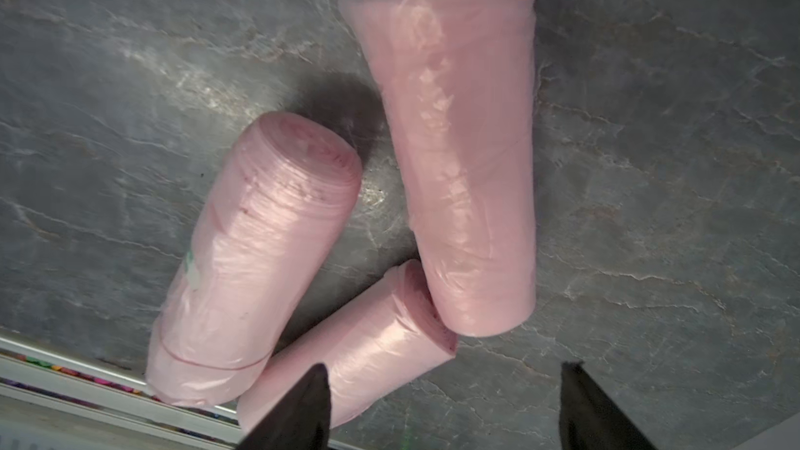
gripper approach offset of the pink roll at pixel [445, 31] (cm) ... 4
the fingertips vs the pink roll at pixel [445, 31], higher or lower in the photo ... lower
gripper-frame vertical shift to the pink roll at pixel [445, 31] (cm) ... 9 up
